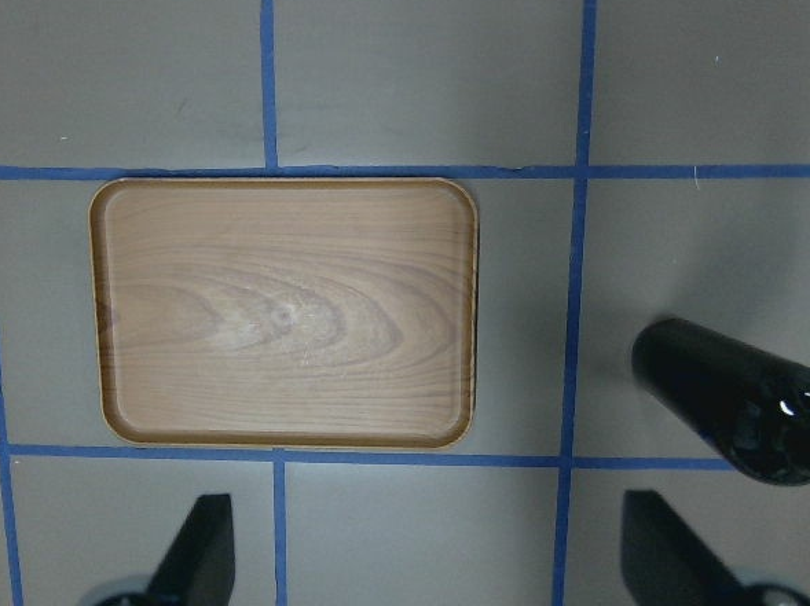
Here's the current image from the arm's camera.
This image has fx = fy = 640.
Where's the bottle located at 728,400 relative to the claw, left or right? right
How far are the fingers' ends from the tray located at 286,311? 14.7 inches
